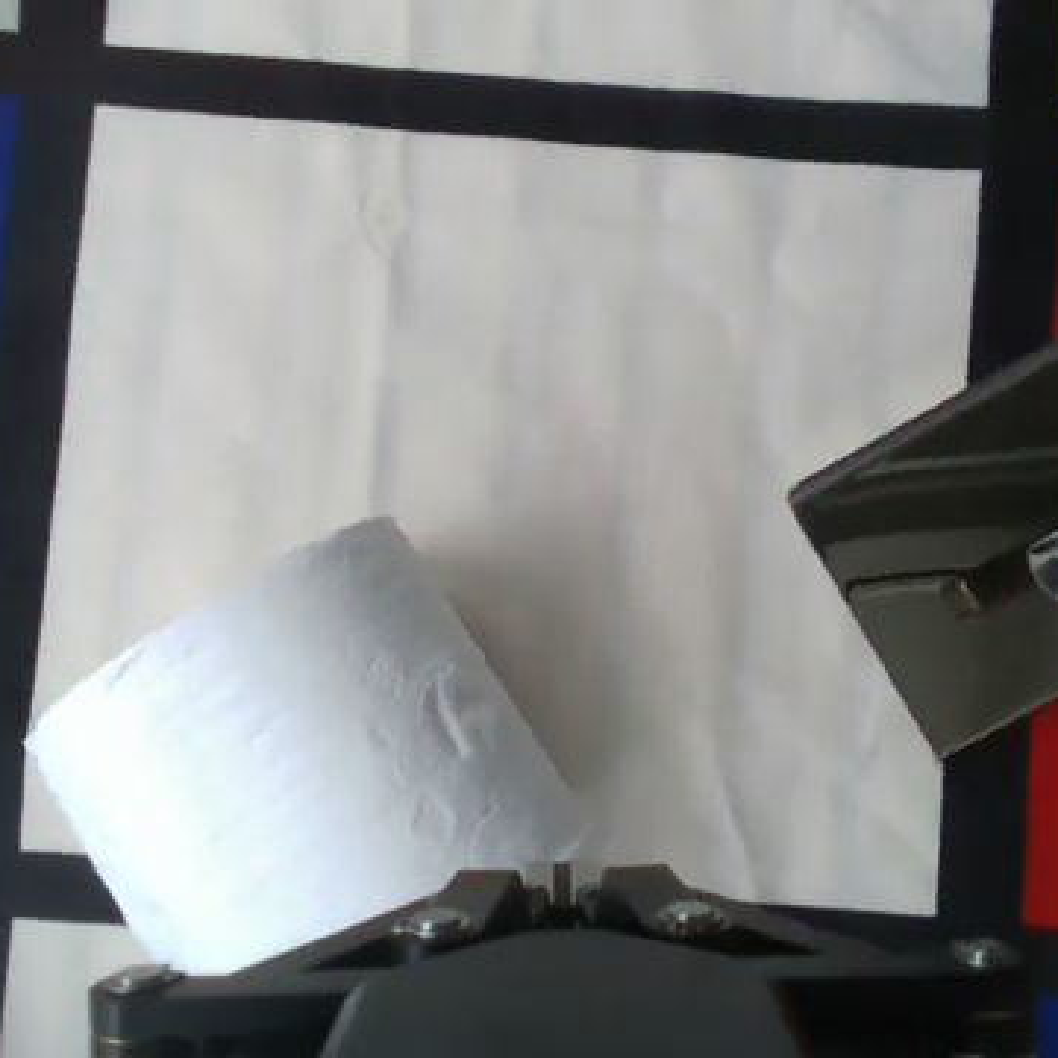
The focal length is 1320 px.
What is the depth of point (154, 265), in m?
0.437
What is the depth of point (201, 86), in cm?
44.1
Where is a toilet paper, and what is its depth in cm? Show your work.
Pixel: (295, 762)
Opposite edges: (112, 889), (488, 671)
Span in pixels = sqrt((488 - 112)^2 + (889 - 671)^2) = 435 px
Physical span ≈ 11.1 cm
Distance = focal length * physical span / span in pixels = 1320 * 11.1 / 435 = 33.7 cm
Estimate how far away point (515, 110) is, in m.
0.442
